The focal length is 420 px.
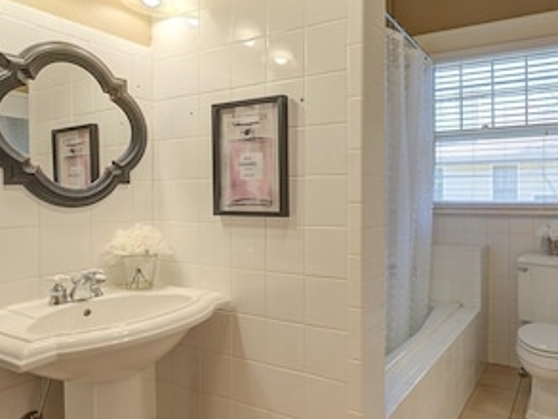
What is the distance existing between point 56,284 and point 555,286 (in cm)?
242

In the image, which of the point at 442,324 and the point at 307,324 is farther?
the point at 442,324

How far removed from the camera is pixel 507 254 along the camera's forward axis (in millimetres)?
2555

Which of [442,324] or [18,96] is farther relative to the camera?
[442,324]

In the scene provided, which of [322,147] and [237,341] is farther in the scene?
[237,341]

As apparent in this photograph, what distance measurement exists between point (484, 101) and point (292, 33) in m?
1.86

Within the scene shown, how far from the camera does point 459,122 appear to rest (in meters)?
2.75

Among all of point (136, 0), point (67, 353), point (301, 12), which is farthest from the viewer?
point (136, 0)

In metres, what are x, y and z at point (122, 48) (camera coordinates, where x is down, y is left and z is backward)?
(-0.61, 0.54, -1.76)

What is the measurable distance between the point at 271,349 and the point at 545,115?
2250 millimetres

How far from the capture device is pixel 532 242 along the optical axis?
97.1 inches

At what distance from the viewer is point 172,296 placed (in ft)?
5.31

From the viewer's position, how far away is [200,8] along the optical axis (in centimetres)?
167

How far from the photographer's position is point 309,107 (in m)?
1.36

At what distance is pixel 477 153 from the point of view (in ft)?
8.81

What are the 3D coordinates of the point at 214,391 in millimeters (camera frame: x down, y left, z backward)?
(660, 196, -1650)

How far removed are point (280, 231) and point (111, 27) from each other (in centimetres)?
100

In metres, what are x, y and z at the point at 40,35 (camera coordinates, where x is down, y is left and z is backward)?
(-0.56, 0.71, -1.56)

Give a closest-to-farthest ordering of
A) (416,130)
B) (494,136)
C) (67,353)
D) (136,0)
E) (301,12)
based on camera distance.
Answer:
1. (67,353)
2. (301,12)
3. (136,0)
4. (416,130)
5. (494,136)

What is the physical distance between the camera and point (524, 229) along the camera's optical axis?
2.49 meters

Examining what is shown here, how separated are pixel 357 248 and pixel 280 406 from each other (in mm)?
617

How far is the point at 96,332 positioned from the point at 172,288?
1.74ft

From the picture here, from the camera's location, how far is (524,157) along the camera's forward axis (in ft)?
8.18
